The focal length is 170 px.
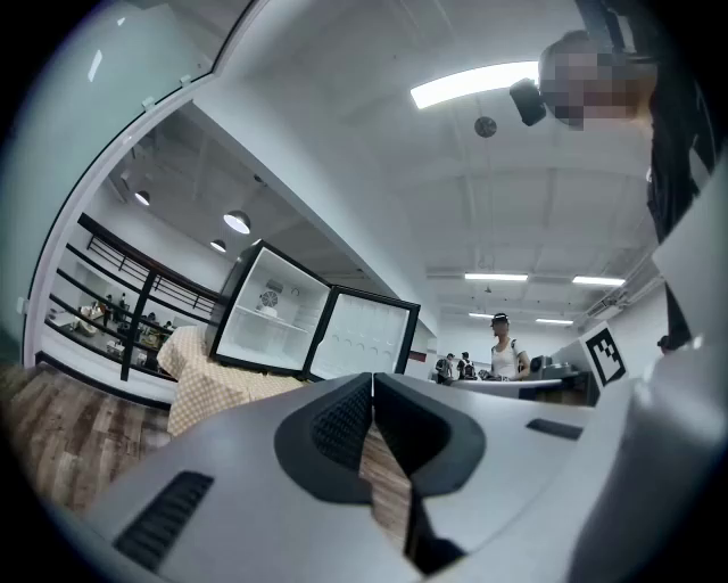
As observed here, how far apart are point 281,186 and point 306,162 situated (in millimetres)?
416

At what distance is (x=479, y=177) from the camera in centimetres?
191.2

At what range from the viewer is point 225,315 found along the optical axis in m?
0.49

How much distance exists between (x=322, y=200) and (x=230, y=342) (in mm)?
1713

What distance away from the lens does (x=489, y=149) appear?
1.52m

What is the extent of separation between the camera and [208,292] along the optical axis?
0.99 metres

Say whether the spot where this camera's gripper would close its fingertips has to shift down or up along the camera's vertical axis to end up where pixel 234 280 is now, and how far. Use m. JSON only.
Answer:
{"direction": "up", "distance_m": 0.092}

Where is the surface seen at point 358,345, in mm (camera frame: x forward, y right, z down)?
(721, -31, 237)

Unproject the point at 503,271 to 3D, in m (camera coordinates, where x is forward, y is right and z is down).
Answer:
(3.296, 3.120, -0.438)

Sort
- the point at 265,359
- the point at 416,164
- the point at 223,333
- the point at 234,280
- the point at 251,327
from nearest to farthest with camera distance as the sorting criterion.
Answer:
the point at 223,333 → the point at 234,280 → the point at 265,359 → the point at 251,327 → the point at 416,164

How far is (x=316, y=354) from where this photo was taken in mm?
711

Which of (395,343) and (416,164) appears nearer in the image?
(395,343)

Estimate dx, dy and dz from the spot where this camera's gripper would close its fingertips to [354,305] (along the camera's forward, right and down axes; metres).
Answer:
(0.678, -0.063, 0.016)

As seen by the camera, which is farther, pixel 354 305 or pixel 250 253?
pixel 354 305

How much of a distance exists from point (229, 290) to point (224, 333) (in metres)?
0.18

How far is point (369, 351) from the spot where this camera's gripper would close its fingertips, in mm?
630

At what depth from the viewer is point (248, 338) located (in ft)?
2.36

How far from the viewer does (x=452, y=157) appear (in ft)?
5.96

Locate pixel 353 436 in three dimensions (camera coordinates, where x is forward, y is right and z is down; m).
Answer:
(0.081, -0.007, 0.084)

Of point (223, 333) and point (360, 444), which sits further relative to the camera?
point (223, 333)

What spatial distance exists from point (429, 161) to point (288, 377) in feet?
9.19

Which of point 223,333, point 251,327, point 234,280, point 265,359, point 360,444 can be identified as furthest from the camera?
point 251,327

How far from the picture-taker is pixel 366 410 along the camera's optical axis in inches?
3.86

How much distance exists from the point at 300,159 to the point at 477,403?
2179mm

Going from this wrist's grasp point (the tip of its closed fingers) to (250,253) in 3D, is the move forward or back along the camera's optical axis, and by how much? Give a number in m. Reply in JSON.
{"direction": "forward", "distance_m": 0.467}

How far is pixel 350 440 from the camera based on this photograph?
7.9 cm

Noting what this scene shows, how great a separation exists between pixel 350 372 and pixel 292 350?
1.090ft
